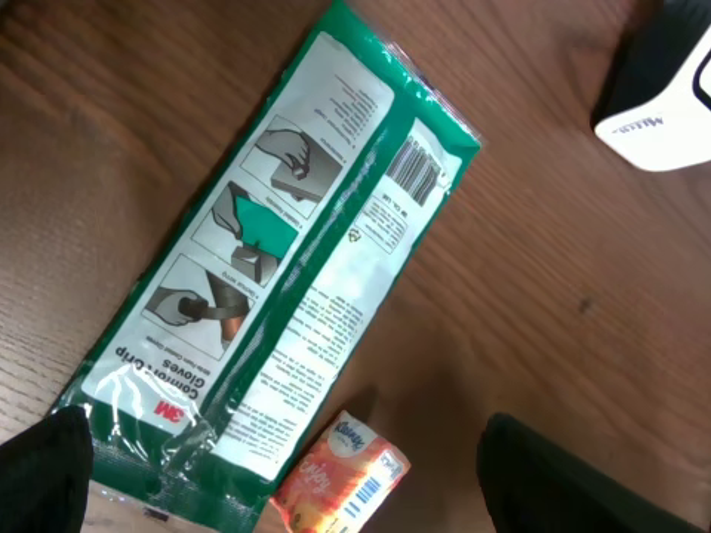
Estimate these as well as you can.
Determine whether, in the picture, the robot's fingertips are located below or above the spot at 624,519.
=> above
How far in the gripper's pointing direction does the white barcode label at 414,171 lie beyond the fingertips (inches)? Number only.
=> 9.1
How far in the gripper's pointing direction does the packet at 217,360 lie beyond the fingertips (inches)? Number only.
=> 5.8
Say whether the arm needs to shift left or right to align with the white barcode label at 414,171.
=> right
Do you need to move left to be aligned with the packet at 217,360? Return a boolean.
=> true
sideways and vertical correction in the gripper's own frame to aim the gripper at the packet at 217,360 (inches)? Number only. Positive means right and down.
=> (-1.5, 3.6)
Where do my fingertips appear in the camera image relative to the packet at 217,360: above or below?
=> below
